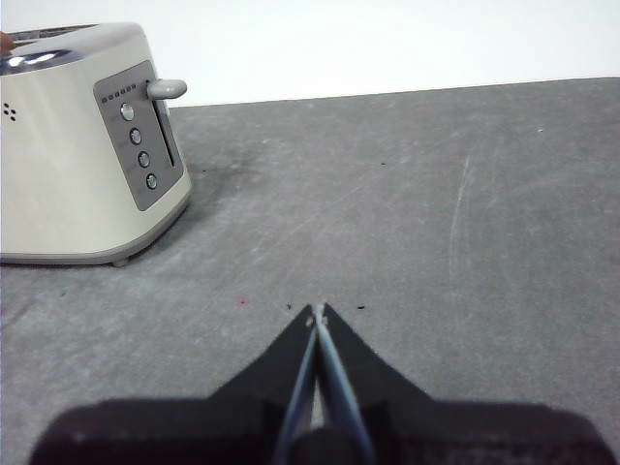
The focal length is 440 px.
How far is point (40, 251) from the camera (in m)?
0.376
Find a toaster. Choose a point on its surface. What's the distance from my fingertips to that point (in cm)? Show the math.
Where the fingertips would meet: pixel (321, 335), depth ≈ 12.3 cm
Toaster: pixel (82, 145), depth ≈ 32.6 cm
Ahead = object depth − fingertip depth = 32.6 − 12.3 = 20.3 cm
Right of the fingertips ≈ -17.5 cm
Down from the fingertips ≈ -9.3 cm
Straight-line distance = √(ahead² + right² + down²) = √(20.3² + (-17.5)² + (-9.3)²) = 28.4 cm
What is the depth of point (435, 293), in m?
0.313
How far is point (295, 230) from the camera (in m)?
0.408
